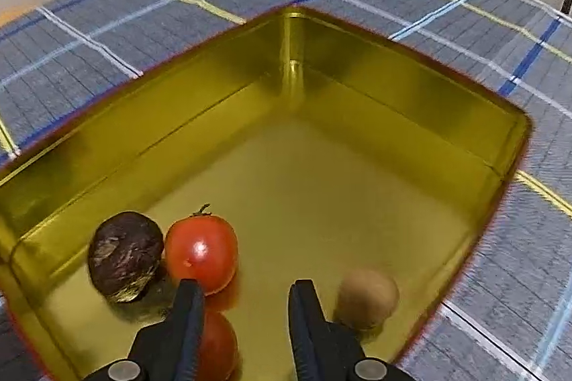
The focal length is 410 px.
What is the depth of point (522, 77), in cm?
28.2
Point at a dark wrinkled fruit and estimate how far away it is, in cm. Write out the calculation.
Pixel: (125, 249)
Edges: (104, 295), (144, 215)
Apparent size = sqrt((144 - 104)^2 + (295 - 215)^2) = 89 px
Real size: about 3.9 cm
Depth = focal length * real size / apparent size = 410 * 3.9 / 89 = 18.0 cm
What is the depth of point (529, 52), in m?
0.31
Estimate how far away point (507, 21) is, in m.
0.35
